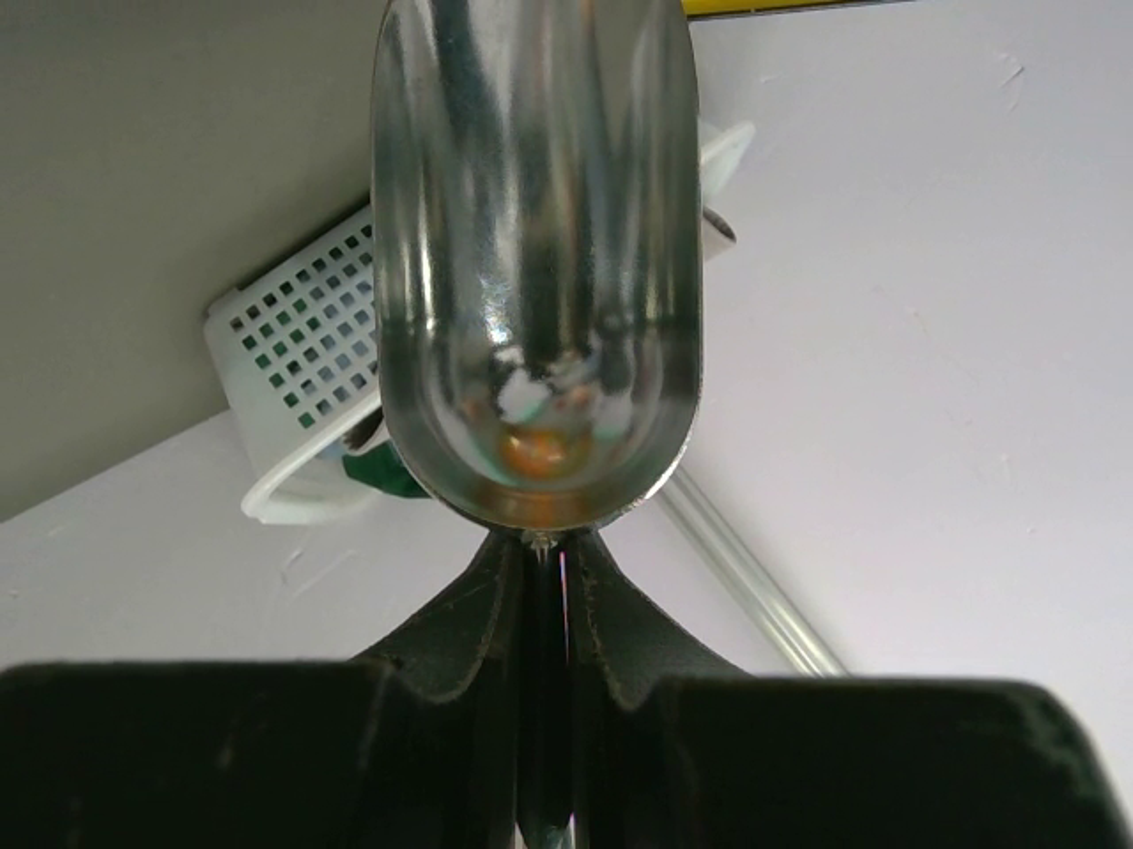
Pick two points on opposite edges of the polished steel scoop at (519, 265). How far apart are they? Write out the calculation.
Real size ≈ 5.3 cm
Endpoints: (374, 265), (700, 265)
Size in the image = 700 - 374 = 326 px
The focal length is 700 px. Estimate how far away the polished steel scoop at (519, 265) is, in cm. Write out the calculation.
Distance from the camera = focal length × real size / size in the image = 700 × 5.3 / 326 = 11.4 cm
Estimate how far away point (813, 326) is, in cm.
54.5
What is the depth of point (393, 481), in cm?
54.5
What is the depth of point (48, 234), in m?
0.251
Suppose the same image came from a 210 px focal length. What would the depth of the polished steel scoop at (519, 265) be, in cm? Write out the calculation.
Distance from the camera = focal length × real size / size in the image = 210 × 5.3 / 326 = 3.4 cm
